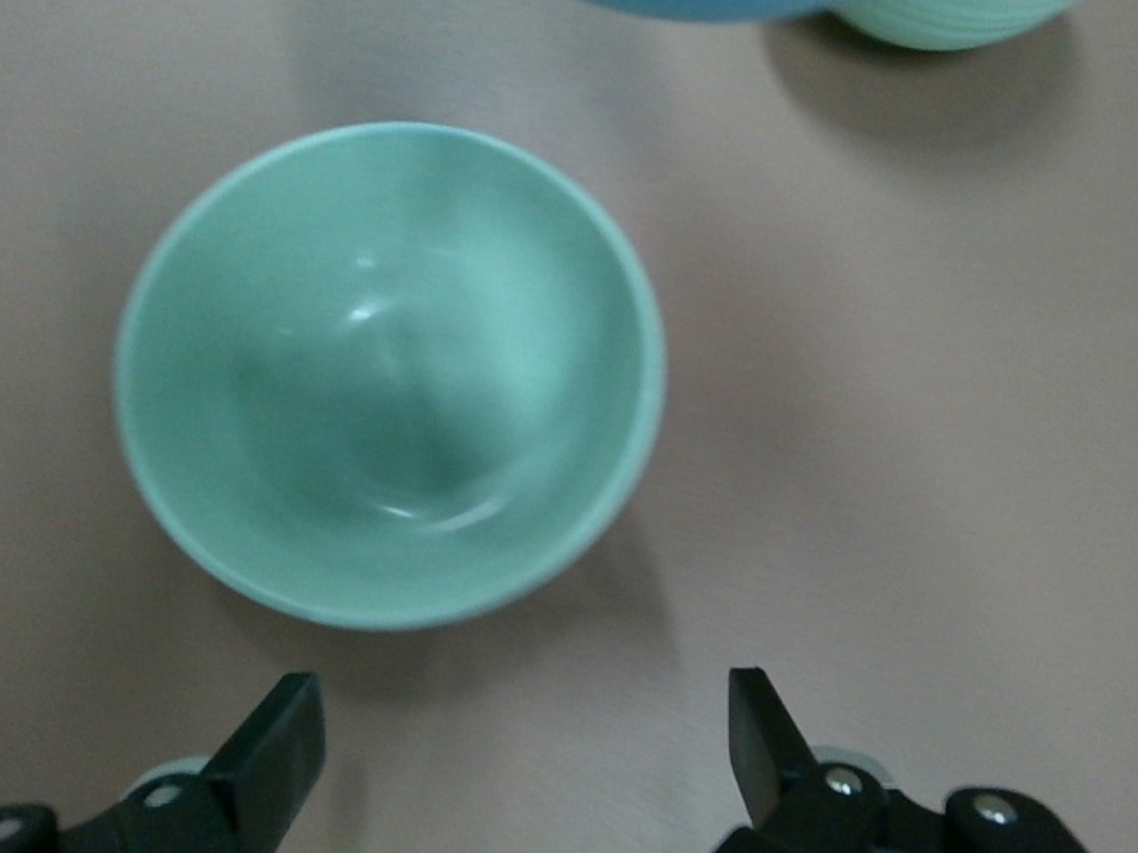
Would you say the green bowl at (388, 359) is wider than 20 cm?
No
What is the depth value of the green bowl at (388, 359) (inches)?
Approx. 8.6 in
